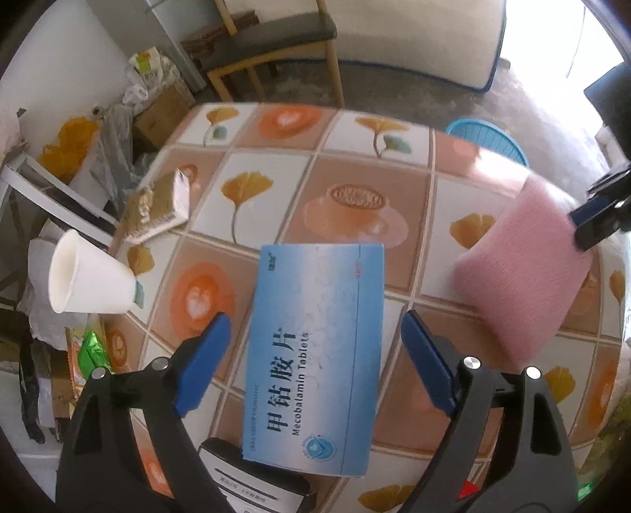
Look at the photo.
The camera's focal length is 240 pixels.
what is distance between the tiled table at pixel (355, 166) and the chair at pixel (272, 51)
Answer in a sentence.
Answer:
A string stretched from the tiled table at pixel (355, 166) to the chair at pixel (272, 51) would measure 57.3 cm.
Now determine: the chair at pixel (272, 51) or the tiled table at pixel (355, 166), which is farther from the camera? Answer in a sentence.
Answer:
Of the chair at pixel (272, 51) and the tiled table at pixel (355, 166), the more remote from the camera is the chair.
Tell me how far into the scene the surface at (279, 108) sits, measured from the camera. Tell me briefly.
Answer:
The surface at (279, 108) sits 23.9 cm from the camera.
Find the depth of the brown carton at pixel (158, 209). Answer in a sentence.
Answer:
The brown carton at pixel (158, 209) has a depth from the camera of 18.4 cm.
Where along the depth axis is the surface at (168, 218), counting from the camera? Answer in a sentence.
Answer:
Measured from the camera, the surface at (168, 218) is 18.8 cm away.
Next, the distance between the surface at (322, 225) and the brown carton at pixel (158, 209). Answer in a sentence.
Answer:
The actual distance between the surface at (322, 225) and the brown carton at pixel (158, 209) is close to 14.9 cm.
